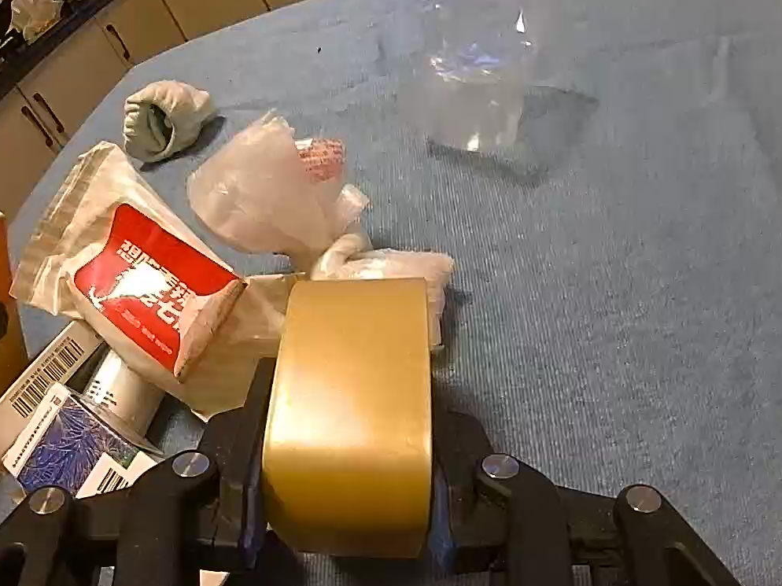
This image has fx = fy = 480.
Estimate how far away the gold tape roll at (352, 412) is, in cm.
9.2
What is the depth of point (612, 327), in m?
0.139
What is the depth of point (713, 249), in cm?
13.9
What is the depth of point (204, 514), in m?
0.070
